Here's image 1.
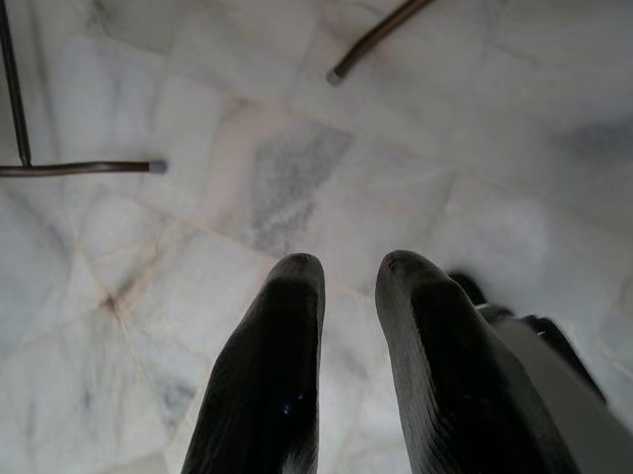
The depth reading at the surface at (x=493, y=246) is 63.2 centimeters.
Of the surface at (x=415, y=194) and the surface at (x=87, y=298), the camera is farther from the surface at (x=87, y=298).
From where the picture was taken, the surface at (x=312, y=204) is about 72.4 centimeters away.
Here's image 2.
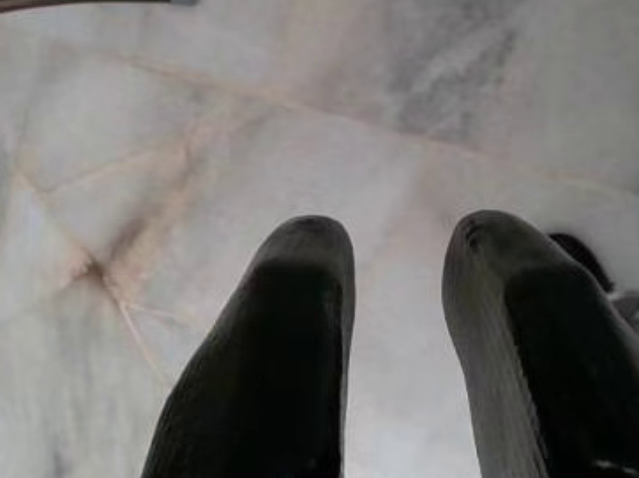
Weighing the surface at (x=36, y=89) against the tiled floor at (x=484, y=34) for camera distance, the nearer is the tiled floor at (x=484, y=34).
